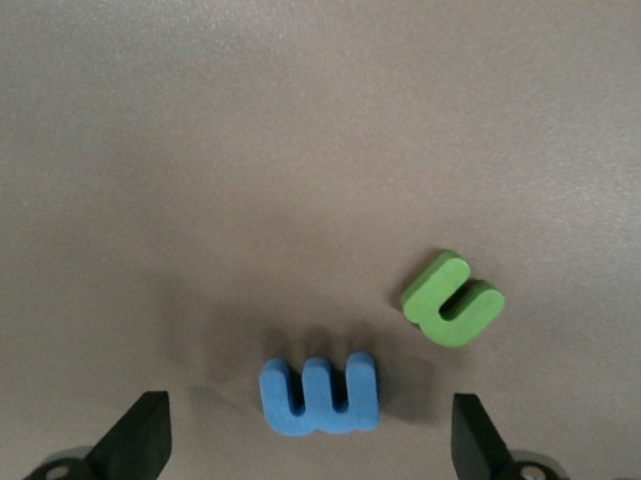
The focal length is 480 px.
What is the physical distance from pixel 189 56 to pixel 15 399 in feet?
0.42

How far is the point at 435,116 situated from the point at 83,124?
0.338ft

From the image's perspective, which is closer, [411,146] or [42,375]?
[411,146]

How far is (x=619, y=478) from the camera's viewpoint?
0.16 metres

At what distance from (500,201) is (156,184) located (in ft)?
0.34

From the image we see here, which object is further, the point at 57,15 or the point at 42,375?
the point at 42,375

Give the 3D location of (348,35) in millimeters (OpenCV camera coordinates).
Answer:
(8, -57, 133)

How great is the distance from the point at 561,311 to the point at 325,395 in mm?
78

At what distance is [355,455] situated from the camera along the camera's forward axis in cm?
16.2

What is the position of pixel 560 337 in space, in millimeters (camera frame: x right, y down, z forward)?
(76, 31, 148)

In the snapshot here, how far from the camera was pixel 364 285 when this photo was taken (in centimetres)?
14.9

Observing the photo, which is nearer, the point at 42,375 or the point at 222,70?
the point at 222,70

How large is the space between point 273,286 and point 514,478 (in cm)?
8.4

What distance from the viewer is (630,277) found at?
142 mm

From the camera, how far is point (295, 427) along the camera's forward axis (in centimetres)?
15.2

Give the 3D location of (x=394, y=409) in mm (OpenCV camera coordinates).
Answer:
(25, 56, 157)

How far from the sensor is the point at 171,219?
0.15 meters

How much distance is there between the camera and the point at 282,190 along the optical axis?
0.14m

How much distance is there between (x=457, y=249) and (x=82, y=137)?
0.385 feet

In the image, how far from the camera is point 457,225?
0.14 m

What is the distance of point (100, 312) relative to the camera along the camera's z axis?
0.16m
